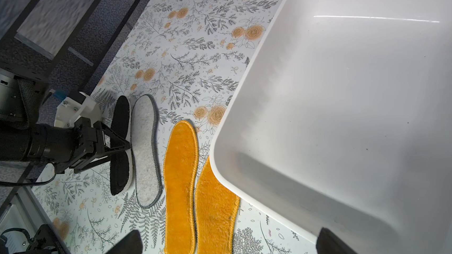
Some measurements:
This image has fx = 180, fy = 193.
To set a sponge in the same half of the image as the light grey insole at column 145, row 118, should the robot put it in the right or left half?
Answer: Left.
In the camera view, which side of the orange insole at column 182, row 152, left or right, faces away from the gripper?
Answer: Left.
